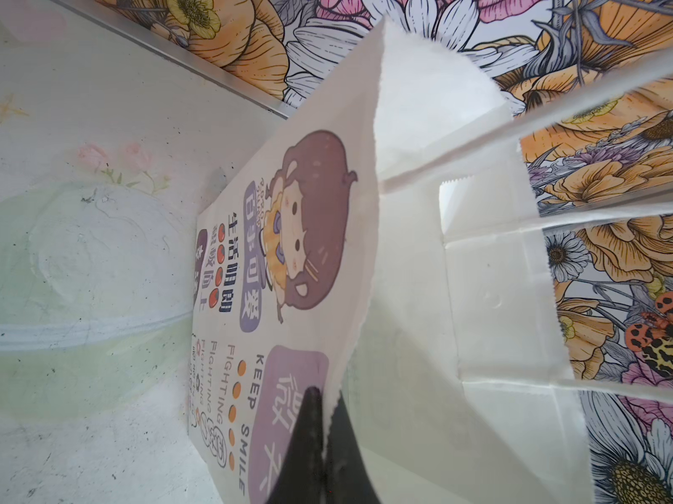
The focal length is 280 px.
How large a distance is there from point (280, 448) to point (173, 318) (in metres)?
0.225

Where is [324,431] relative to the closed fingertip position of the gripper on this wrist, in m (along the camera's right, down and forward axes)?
(0.002, -0.004, -0.020)

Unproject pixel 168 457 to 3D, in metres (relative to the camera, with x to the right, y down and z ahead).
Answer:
(-0.155, 0.176, 0.258)

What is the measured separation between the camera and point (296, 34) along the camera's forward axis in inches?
13.07

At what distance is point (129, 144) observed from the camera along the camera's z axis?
0.928 ft

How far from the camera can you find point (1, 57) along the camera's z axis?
0.772ft

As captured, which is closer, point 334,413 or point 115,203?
point 334,413

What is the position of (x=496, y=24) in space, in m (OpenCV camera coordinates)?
(0.176, -0.236, 0.315)

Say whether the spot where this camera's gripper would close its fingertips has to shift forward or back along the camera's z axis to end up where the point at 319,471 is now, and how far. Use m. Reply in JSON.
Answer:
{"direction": "back", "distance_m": 0.026}

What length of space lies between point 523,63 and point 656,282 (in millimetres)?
537

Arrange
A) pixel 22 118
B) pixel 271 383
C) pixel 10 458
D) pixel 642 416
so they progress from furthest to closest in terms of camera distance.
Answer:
pixel 642 416
pixel 22 118
pixel 10 458
pixel 271 383

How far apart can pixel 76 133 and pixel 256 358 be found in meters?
0.290

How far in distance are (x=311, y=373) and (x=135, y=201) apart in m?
0.280

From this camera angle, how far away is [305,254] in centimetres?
11.2

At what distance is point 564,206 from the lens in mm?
687

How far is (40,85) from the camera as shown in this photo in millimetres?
249

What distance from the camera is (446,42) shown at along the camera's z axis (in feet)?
1.097

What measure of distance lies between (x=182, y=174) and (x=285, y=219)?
0.801 feet

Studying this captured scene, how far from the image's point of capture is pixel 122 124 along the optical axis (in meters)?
0.282

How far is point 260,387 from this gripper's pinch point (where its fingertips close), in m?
0.046

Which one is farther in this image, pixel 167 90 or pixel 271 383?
pixel 167 90

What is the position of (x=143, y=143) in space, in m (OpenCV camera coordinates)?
(-0.207, -0.110, 0.291)

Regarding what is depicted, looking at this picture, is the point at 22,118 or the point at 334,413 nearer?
the point at 334,413

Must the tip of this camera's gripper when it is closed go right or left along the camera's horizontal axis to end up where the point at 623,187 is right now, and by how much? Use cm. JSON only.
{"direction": "right", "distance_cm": 58.2}

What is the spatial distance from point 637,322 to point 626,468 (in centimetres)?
26.7

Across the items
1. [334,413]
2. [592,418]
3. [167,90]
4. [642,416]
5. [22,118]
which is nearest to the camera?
[334,413]

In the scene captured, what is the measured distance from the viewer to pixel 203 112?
33.5 centimetres
